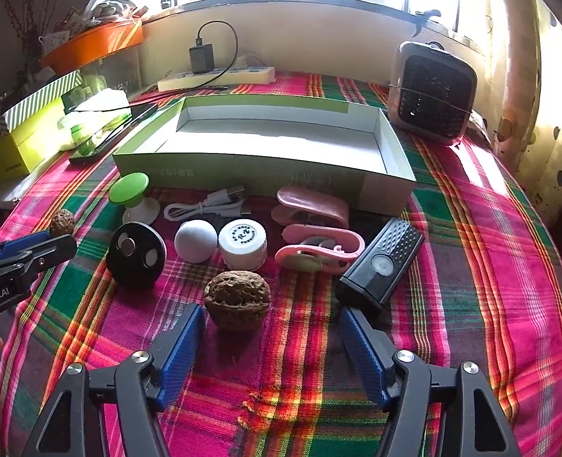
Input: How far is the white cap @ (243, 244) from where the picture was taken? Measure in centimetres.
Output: About 13 centimetres
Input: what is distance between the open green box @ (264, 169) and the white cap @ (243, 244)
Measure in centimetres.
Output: About 6 centimetres
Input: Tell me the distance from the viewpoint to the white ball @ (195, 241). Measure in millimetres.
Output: About 130 millimetres
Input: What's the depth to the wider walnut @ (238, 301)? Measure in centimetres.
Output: About 10 centimetres
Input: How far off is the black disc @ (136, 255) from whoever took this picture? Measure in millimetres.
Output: About 122 millimetres
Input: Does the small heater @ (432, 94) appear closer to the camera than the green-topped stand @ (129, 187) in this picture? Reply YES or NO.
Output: NO
